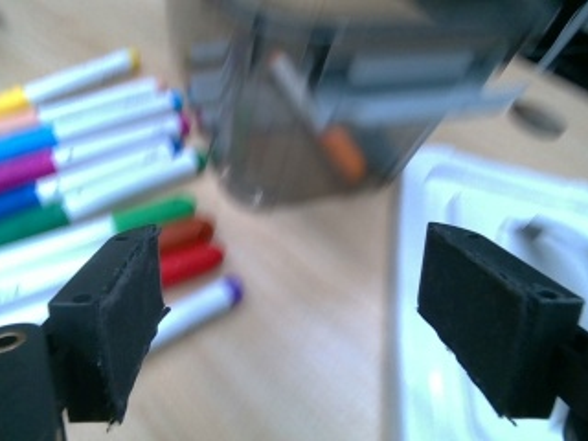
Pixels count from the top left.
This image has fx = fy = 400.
From this vantage point, how far off is the purple-capped marker at [199, 307]?
A. 18.8 centimetres
B. 28.6 centimetres
A.
From the camera, how far is the spot at pixel [90, 232]?
A. 19.7 centimetres
B. 9.8 centimetres
A.
How far away from the viewer does the spot at pixel [579, 230] sit?
A. 29.3 centimetres
B. 46.1 centimetres
A.
Depth reading at the spot at pixel [368, 298]?
A. 50.7 centimetres
B. 15.3 centimetres
C. 34.1 centimetres
D. 22.9 centimetres
D.
Tell me how far into the scene the spot at pixel [486, 92] sits, measured from the camera.
A. 7.8 centimetres
B. 17.1 centimetres
B.
In this image, which is closer: the spot at pixel [98, 408] or the spot at pixel [182, 101]?
A. the spot at pixel [98, 408]
B. the spot at pixel [182, 101]
A.
Checking: how far is the spot at pixel [397, 276] from my camera right now?
A. 23.0 centimetres
B. 45.3 centimetres
A.
What is the true 3D distance from the purple-capped marker at [199, 307] to the spot at pixel [182, 101]?
A. 16.2 centimetres
B. 10.6 centimetres
A.
